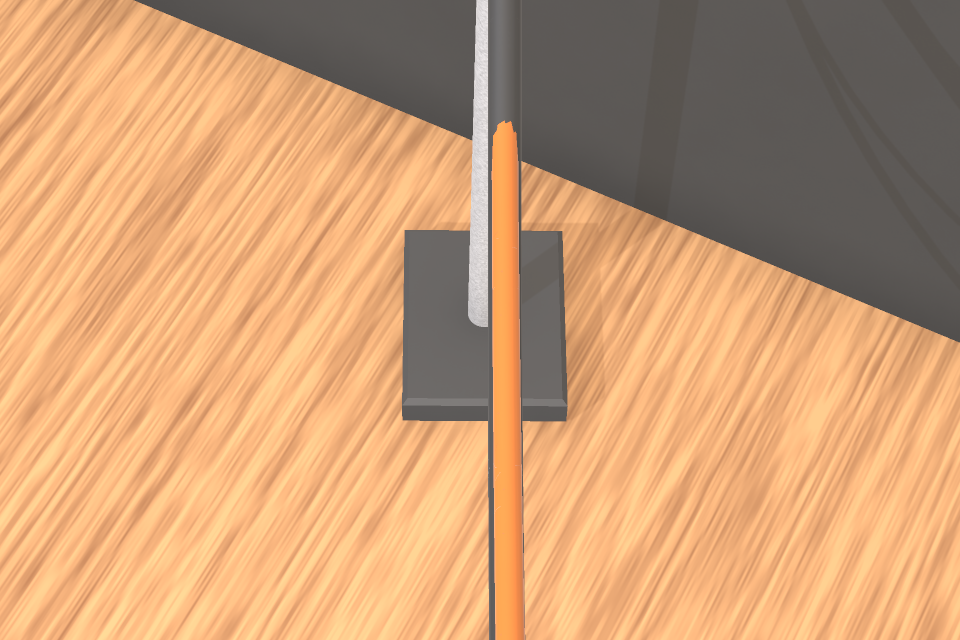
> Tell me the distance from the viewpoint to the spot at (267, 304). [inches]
Its depth is about 36.0 in.
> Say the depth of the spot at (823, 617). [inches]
It's 33.4 in away.
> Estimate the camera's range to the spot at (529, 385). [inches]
That's 34.6 in.
